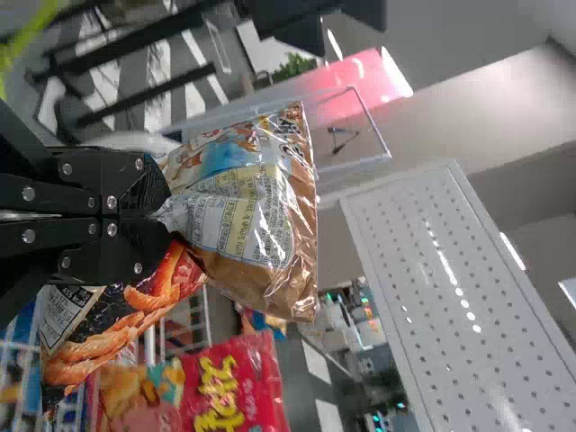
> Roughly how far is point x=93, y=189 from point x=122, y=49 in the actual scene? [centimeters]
Close to 218.8 centimeters.
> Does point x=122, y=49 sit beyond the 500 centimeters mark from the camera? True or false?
false
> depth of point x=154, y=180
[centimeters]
That's 16.1 centimeters.
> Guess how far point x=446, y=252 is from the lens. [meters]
I'd estimate 0.476 meters.
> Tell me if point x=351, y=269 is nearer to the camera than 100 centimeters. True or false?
false
